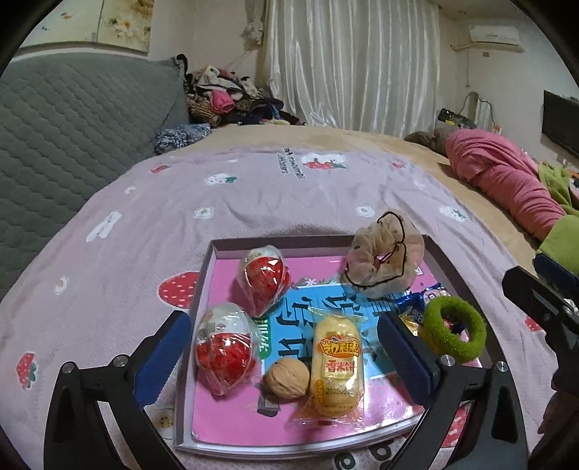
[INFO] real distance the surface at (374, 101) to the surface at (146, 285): 108 in
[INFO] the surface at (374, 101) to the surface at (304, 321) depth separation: 71 in
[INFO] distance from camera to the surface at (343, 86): 74 in
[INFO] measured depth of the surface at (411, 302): 8 in
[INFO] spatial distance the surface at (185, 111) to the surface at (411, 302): 63 in
